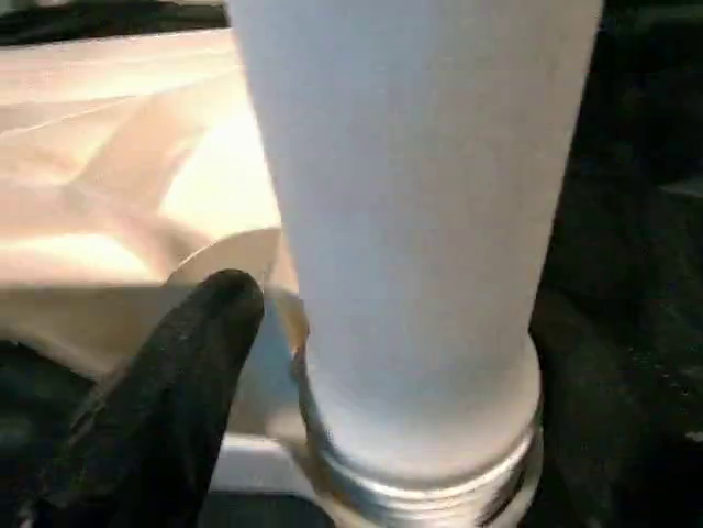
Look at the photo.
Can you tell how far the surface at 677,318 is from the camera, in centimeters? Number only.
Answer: 16.6
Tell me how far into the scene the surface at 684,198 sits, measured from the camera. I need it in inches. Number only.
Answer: 8.5
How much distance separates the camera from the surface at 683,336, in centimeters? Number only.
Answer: 16.0
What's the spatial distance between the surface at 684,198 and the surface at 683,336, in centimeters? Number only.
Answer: 9.5
